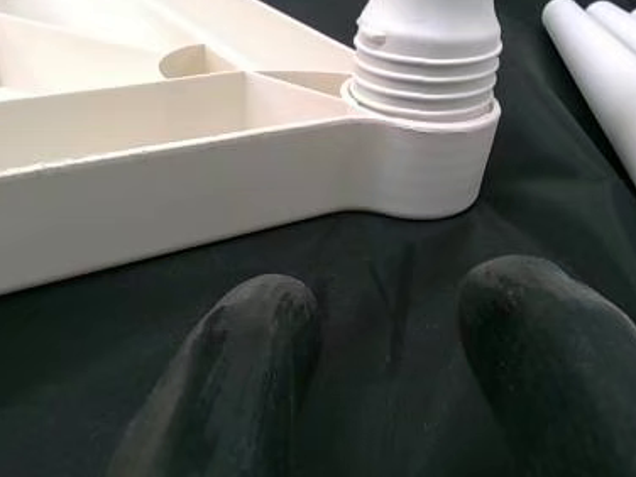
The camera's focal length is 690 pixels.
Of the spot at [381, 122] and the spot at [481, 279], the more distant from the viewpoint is the spot at [381, 122].
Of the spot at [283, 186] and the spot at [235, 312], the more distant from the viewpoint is the spot at [283, 186].
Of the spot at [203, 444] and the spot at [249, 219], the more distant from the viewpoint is the spot at [249, 219].
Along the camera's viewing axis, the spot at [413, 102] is 19.1 centimetres out.
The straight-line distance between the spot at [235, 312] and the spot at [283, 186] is 11.0 centimetres.
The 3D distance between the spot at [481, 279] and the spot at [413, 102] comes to 10.8 centimetres.
